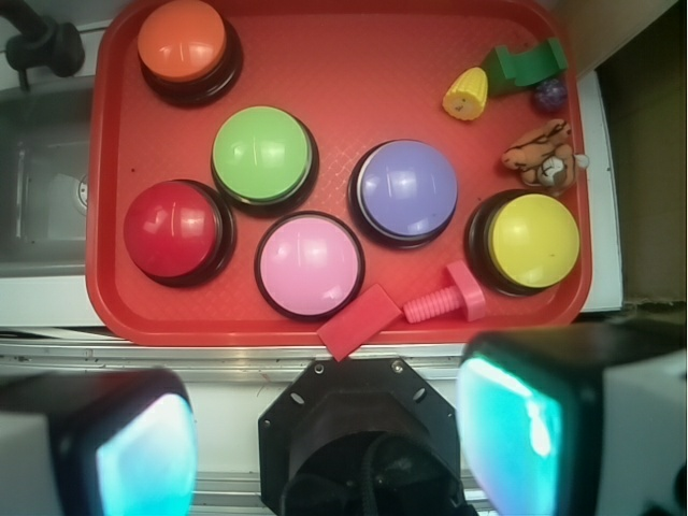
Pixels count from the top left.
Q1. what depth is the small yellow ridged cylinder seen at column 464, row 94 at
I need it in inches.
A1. 10.6 in.

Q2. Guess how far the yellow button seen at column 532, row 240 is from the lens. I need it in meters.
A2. 0.253 m.

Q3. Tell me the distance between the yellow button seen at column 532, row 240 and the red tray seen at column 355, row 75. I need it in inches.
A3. 7.6 in.

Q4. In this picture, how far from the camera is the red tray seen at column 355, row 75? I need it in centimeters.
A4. 29.5 cm.

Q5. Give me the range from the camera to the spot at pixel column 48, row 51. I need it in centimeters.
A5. 26.2 cm.

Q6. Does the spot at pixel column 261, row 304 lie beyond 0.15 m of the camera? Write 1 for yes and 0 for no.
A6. 1

